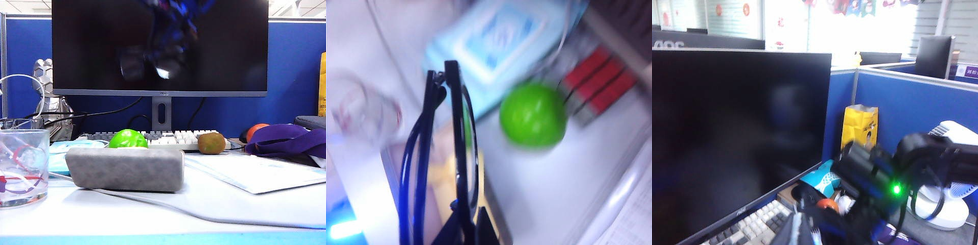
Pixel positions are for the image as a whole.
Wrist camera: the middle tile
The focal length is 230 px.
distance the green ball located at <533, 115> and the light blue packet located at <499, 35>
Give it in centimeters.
12.6

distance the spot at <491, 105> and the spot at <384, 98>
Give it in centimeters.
15.3

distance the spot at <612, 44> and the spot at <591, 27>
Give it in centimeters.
3.7

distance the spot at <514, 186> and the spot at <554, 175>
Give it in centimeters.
5.3

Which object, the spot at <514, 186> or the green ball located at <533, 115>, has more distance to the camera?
spot at <514, 186>

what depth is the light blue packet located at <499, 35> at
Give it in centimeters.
30.0

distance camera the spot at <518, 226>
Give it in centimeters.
28.8

